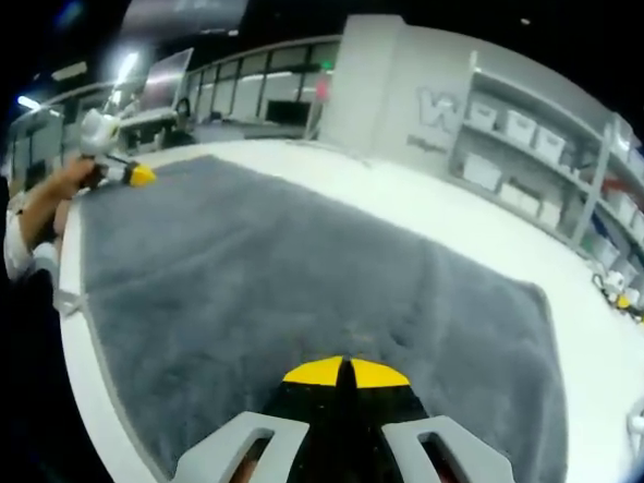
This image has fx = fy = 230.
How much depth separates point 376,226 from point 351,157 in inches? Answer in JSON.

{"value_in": 23.4}

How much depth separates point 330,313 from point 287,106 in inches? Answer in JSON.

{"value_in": 111.2}

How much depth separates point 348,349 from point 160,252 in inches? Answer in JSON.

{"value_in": 1.8}

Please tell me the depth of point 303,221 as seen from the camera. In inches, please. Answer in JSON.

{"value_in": 10.0}

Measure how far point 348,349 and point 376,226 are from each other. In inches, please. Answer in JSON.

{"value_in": 7.2}

